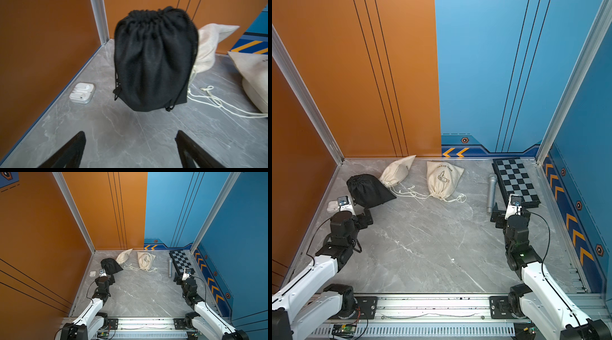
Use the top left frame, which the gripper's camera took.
Tell me the up/down offset of the black bag located at (153, 58) relative to the end effector's line of sight in the wrist image. -> Up by 5.9 cm
Would the gripper still be short of the black bag located at (153, 58) after advancing 3 cm in the direction it points? -> Yes
How much lateral travel brings the tool tip in line with the black bag located at (153, 58)? -> Right by 3.0 cm
